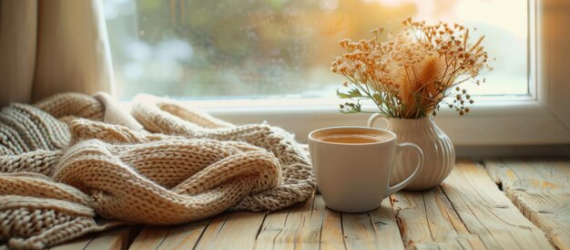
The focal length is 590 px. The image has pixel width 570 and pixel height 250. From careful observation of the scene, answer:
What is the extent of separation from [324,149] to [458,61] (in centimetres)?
24

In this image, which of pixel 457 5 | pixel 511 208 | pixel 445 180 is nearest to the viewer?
pixel 511 208

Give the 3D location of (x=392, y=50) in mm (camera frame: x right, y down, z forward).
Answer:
(155, -106, 843)

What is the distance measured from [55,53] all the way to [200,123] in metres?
0.30

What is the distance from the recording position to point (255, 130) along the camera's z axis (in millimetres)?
909

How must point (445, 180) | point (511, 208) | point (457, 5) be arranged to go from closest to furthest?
point (511, 208) → point (445, 180) → point (457, 5)

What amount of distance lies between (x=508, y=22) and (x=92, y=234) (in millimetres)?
865

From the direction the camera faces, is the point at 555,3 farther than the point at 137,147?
Yes

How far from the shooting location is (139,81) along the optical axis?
1.25 m

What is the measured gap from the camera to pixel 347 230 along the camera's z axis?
75 cm

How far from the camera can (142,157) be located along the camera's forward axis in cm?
77

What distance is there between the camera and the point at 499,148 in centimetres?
112

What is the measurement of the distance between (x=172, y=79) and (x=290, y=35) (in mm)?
267

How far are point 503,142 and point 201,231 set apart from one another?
2.09 ft

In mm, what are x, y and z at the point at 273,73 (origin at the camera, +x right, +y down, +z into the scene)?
(-23, -106, 1213)

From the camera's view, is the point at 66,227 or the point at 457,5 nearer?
the point at 66,227

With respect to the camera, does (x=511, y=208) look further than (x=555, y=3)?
No

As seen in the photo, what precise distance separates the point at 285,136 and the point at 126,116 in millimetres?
288

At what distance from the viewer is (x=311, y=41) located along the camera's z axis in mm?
1191

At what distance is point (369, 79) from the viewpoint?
88 centimetres

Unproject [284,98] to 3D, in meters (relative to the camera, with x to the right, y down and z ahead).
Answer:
(0.00, -0.05, 1.21)

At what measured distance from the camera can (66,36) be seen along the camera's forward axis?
1.08 metres

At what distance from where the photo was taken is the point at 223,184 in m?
0.79
